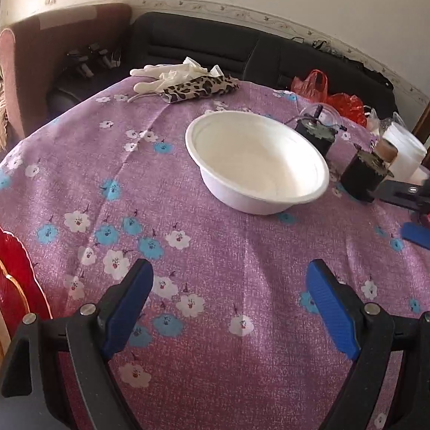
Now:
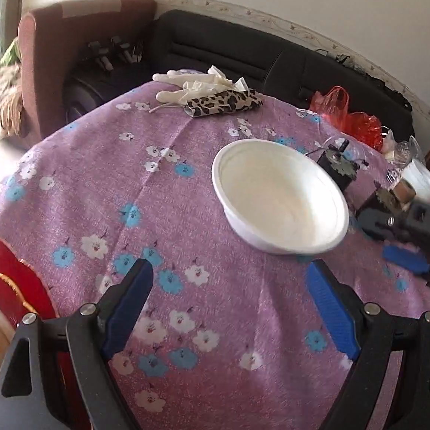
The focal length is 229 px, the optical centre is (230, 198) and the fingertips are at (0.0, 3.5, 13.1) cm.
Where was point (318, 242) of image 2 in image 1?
[299, 197]
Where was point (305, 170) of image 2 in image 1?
[280, 135]
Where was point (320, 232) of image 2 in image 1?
[300, 187]
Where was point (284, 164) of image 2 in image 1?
[258, 131]
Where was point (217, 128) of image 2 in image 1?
[194, 110]
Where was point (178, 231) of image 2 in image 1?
[157, 200]
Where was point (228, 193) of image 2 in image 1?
[204, 158]
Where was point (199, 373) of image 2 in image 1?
[186, 341]
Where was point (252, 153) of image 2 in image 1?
[225, 123]
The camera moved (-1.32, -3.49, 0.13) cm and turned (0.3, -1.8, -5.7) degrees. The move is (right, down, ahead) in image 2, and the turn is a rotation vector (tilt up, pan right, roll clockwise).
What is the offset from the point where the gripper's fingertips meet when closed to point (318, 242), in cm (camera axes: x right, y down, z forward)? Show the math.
Same point in image 1: (299, 197)
Lens distortion: small
Corrected for the turn = (299, 197) rotated by (-0.3, 1.8, 5.7) degrees = (307, 205)
Disparity in y = 205 - 242 = -37 px
Pixels from centre = 205 - 198 = 7 px
Depth = (focal length · move down - pixels from centre · move ahead) / disparity = (229 · (-3.49) - 7 · 0.13) / (-37) = (-799.21 - 0.91) / (-37) = -800.12 / (-37) = 21.6 cm
Right of the camera ≈ 8.8 cm
Down from the camera ≈ 4.4 cm
Offset = (right, down, depth) - fingertips = (8.8, 4.4, 21.6) - (0.0, 3.5, 13.1) = (8.8, 0.9, 8.5) cm
Would the fingertips close on that exact spot? no
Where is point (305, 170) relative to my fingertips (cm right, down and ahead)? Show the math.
Same point in image 1: (280, 135)
Lens distortion: small
Corrected for the turn = (280, 135) rotated by (-0.3, 1.8, 5.7) degrees = (294, 141)
Disparity in y = 141 - 170 = -29 px
Pixels from centre = 141 - 198 = -57 px
Depth = (focal length · move down - pixels from centre · move ahead) / disparity = (229 · (-3.49) - (-57) · 0.13) / (-29) = (-799.21 - (-7.41)) / (-29) = -791.8 / (-29) = 27.3 cm
Right of the camera ≈ 9.3 cm
Down from the camera ≈ -3.5 cm
Offset = (right, down, depth) - fingertips = (9.3, -3.5, 27.3) - (0.0, 3.5, 13.1) = (9.3, -7.0, 14.2) cm
Would the fingertips close on that exact spot? no
